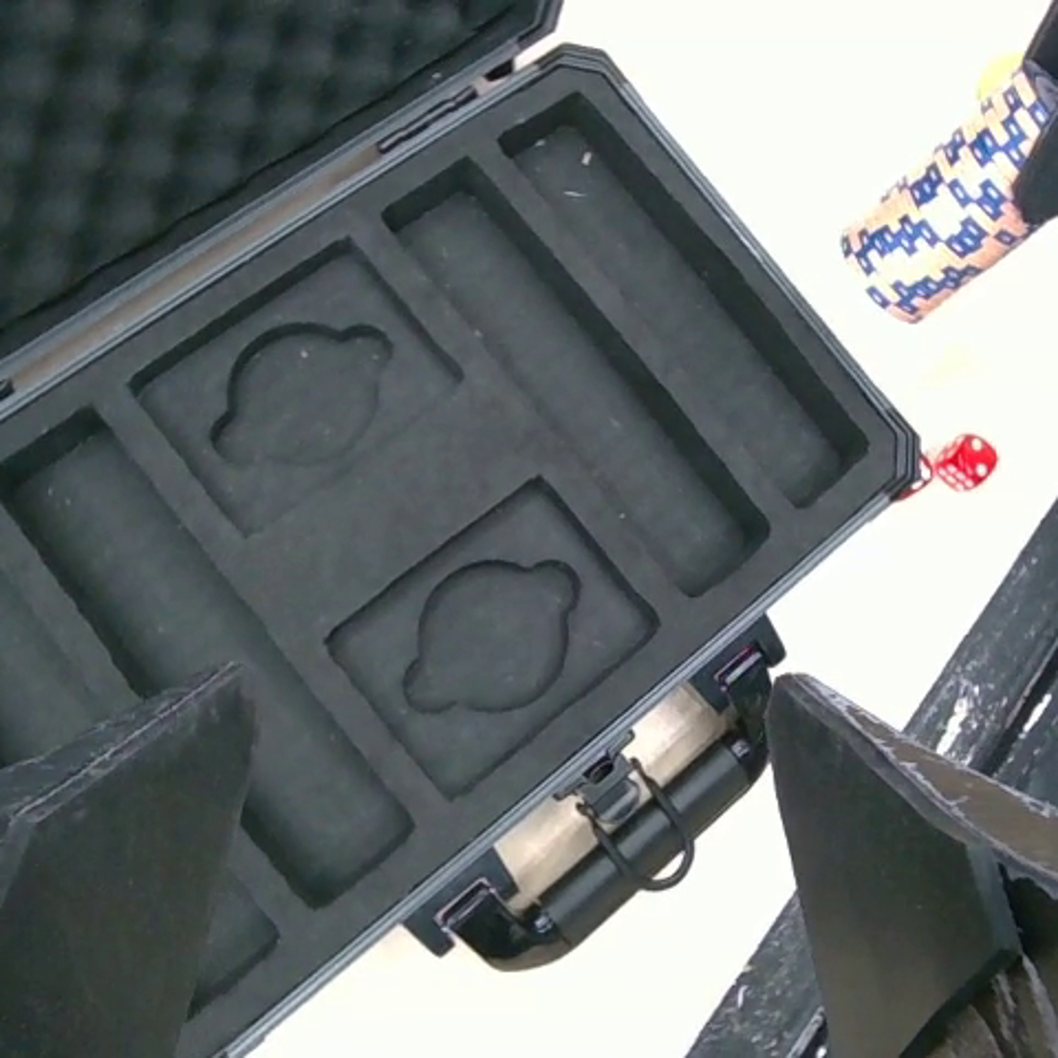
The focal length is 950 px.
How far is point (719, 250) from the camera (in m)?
0.350
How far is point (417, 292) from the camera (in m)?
0.328
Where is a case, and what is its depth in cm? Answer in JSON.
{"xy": [263, 347], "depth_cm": 33.8}
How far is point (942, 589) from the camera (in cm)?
39.8
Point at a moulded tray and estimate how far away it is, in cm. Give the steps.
Location: (459, 468)
Edges: (170, 311), (556, 781)
Apparent size = sqrt((556 - 170)**2 + (781 - 311)**2) = 608 px
Real size ~ 20.1 cm
Distance from the camera = focal length * real size / apparent size = 950 * 20.1 / 608 = 31.4 cm
